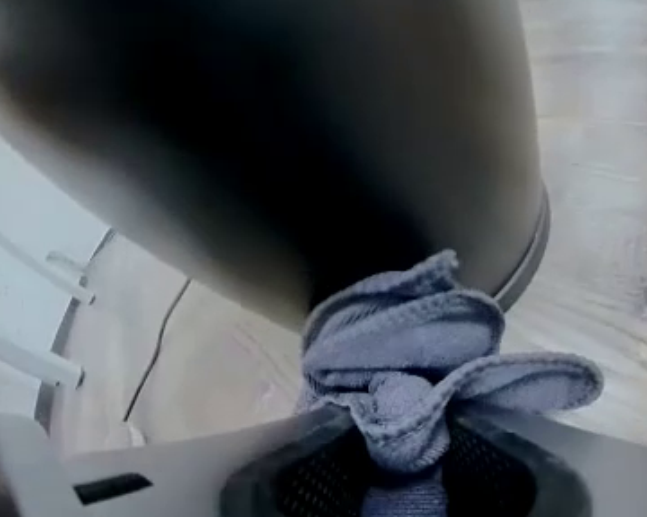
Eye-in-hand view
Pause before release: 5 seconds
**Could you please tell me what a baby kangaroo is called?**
A joey

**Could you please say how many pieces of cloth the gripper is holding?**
The gripper appears to be holding one piece of cloth.

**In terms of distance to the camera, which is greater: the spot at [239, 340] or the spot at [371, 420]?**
The spot at [239, 340], by depth.

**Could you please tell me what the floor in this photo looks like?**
The floor is pale, with a light wood-like look.

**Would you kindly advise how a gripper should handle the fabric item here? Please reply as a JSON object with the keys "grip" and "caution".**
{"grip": "pinch the folded fabric firmly between both fingers", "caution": "keep loose edges from snagging on nearby things"}

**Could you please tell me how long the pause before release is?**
The pause before release is 5 seconds.

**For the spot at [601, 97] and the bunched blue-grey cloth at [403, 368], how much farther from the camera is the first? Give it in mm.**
The gap is 46 mm.

